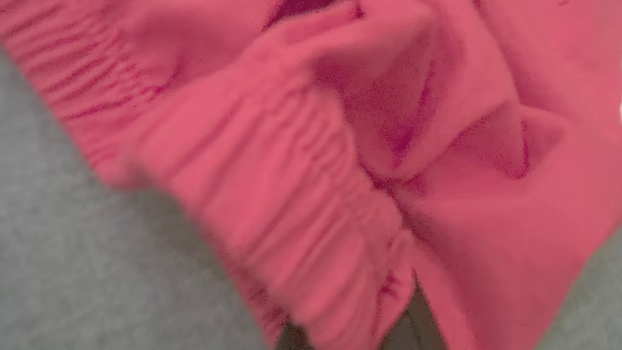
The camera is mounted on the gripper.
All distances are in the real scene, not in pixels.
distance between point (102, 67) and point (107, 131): 0.013 meters
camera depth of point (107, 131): 0.090 meters
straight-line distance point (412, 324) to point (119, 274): 0.059 meters
